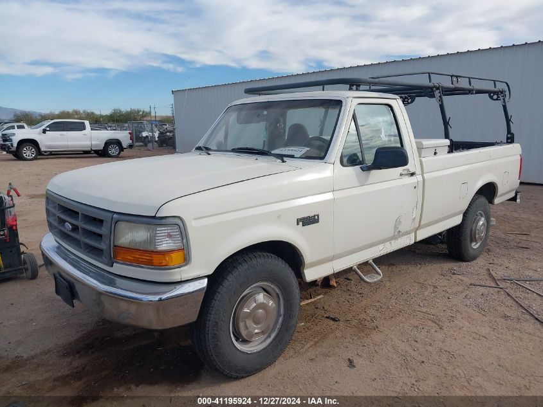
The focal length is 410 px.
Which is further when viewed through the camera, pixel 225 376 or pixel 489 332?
pixel 489 332

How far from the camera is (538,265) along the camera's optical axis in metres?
5.12

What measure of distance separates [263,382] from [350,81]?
2.53m

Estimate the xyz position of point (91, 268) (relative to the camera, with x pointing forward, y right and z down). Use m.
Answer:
(2.81, -1.22, 0.44)

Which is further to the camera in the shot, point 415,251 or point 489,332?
point 415,251

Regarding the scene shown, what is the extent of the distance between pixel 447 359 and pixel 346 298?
1252 millimetres

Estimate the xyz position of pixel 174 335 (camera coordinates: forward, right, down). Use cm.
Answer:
(357, -84, 115)

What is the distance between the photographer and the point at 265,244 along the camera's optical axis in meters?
3.04

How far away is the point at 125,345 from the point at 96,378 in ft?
1.50

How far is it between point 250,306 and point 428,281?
2.66 meters

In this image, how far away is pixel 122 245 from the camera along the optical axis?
8.28 feet

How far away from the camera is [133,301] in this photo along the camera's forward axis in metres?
2.44

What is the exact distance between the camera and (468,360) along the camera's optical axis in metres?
3.17

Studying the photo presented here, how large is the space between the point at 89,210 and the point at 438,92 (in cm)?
435

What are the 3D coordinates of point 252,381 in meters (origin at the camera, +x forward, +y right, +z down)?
(2.93, -0.13, 1.27)

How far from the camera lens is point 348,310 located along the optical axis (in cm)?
401

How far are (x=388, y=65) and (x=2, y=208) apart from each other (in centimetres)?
1208

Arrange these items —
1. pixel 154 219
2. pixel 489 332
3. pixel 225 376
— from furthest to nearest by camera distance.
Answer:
pixel 489 332
pixel 225 376
pixel 154 219

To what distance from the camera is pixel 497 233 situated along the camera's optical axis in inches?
262

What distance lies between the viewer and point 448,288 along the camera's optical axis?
452 cm

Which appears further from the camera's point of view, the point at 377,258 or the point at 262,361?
the point at 377,258

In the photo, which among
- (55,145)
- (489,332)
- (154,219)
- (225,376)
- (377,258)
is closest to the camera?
(154,219)

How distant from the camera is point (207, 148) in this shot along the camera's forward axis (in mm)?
4261
